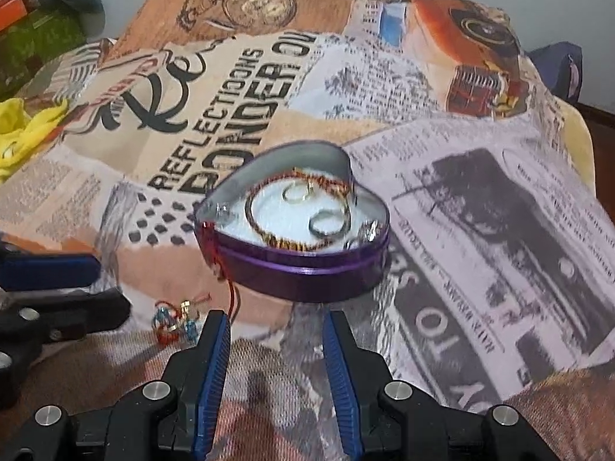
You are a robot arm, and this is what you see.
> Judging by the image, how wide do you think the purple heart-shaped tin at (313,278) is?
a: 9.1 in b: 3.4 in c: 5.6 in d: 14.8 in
b
